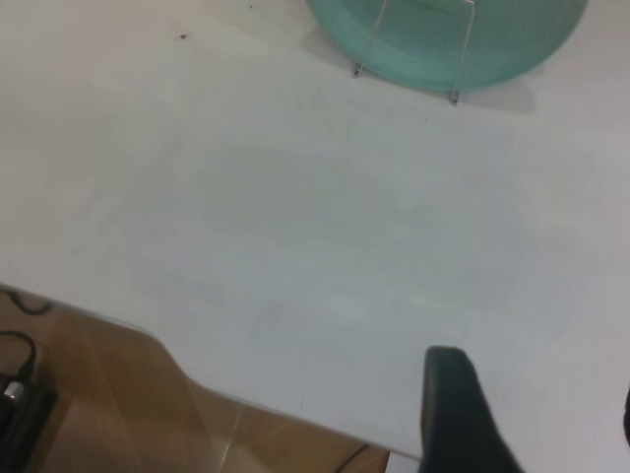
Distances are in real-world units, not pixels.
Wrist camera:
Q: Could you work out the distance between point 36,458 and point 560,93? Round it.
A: Close to 123 cm.
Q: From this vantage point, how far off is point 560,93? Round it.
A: 50 cm, roughly.
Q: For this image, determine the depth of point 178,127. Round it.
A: The camera is 47 cm from point 178,127.
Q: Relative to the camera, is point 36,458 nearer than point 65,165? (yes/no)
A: No
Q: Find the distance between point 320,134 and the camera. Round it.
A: Depth: 48 cm.
